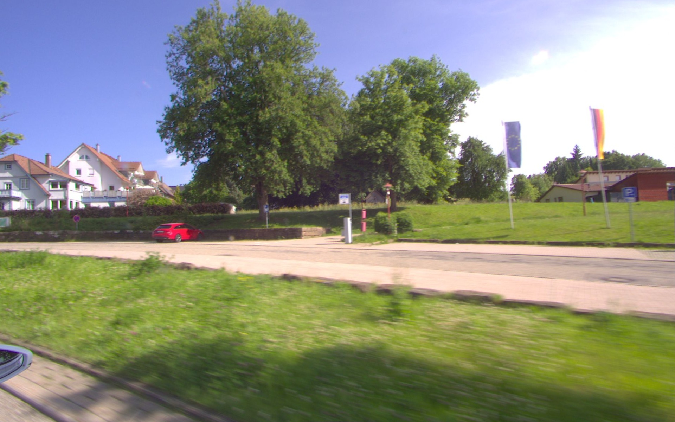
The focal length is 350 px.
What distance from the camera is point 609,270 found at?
35.0 ft

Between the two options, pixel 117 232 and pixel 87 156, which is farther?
pixel 87 156

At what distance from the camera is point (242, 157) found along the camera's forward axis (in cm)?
2763

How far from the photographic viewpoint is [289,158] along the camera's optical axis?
27809 mm

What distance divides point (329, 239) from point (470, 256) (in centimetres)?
1212

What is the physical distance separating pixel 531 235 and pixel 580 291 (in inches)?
619

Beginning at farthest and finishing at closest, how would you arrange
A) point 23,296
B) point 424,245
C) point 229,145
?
point 229,145 → point 424,245 → point 23,296

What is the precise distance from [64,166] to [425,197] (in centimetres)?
6485

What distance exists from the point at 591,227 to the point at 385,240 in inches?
493

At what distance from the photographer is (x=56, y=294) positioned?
568cm

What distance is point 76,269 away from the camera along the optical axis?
7.70 metres

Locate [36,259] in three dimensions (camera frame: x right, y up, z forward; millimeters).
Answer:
(-7689, -1036, 8786)

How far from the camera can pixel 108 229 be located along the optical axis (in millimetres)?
33026

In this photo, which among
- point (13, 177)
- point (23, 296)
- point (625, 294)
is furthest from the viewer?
point (13, 177)

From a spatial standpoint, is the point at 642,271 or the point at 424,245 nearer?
the point at 642,271

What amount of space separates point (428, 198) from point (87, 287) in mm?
48871

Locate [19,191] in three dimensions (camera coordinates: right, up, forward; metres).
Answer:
(-42.90, 3.39, 46.57)

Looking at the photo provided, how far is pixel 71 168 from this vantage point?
63836 millimetres

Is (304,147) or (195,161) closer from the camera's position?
(304,147)

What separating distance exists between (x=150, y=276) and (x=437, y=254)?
12151mm

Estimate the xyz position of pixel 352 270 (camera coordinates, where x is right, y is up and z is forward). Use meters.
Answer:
(0.45, -1.54, 10.47)

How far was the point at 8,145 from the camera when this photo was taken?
1512cm

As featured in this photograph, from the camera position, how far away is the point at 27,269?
814 centimetres
